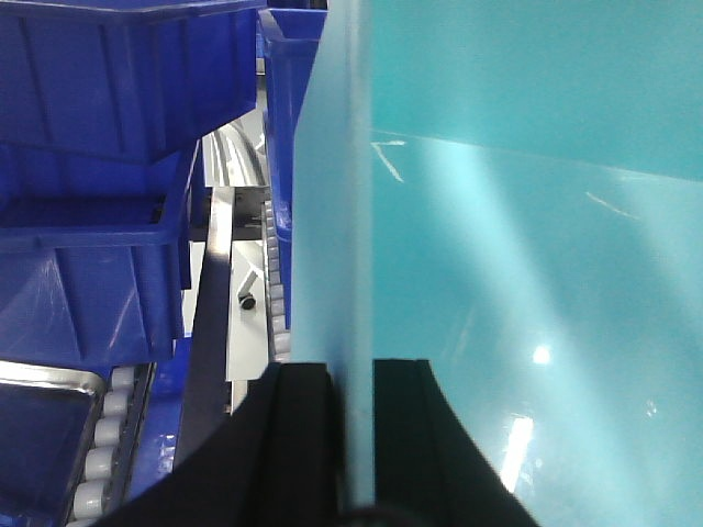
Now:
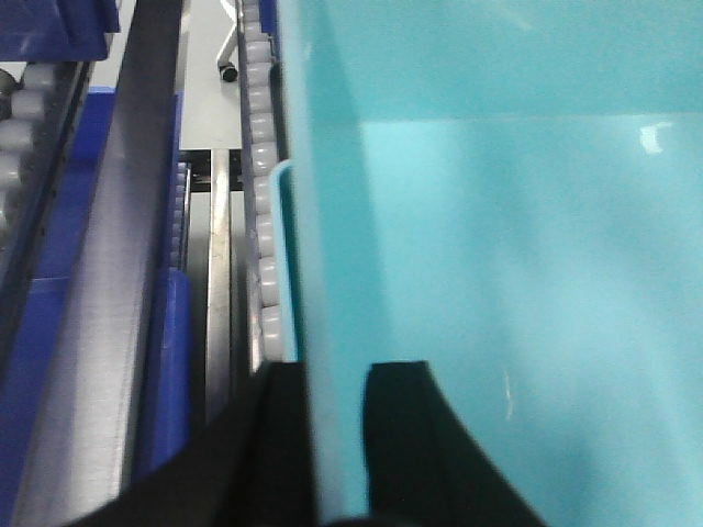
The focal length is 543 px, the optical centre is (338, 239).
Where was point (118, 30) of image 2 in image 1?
[183, 336]
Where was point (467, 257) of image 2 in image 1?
out of view
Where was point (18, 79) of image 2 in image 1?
[108, 383]
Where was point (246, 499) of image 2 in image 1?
on the gripper
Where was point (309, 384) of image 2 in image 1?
on the gripper
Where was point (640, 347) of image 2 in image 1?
out of view
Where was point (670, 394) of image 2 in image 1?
out of view
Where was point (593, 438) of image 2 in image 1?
out of view
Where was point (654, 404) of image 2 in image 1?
out of view
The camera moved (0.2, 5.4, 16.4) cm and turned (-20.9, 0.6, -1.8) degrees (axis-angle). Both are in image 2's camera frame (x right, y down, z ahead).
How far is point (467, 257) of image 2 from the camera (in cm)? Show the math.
In image 1: out of view, so can't triangulate
Depth ≈ 21.5 cm
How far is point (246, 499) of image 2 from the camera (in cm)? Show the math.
In image 1: it moves with the camera, so can't triangulate
Depth ≈ 7.6 cm
